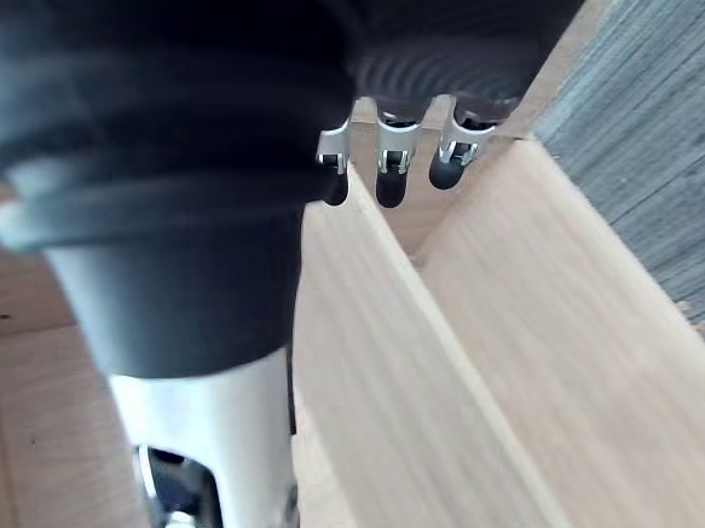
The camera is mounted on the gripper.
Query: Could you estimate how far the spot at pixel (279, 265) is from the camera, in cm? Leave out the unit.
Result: 6.3
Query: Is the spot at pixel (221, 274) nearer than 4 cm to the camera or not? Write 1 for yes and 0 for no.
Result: 0
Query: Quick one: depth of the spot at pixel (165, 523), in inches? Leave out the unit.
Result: 2.5
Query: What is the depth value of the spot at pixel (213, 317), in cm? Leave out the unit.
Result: 5.8
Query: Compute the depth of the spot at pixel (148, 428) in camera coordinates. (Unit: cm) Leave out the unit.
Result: 6.1
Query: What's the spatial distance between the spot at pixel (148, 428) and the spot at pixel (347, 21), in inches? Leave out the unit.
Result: 3.0
